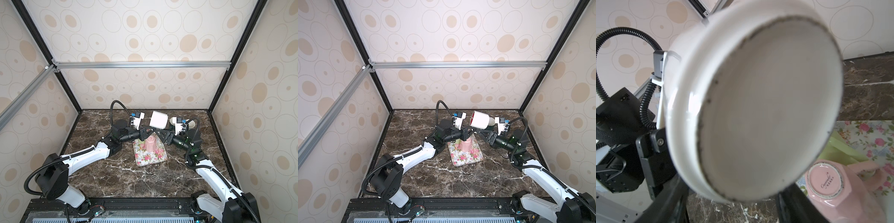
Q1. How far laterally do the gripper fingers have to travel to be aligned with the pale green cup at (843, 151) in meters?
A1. 0.194 to the right

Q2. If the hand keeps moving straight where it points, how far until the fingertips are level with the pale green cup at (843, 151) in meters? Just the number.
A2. 0.120

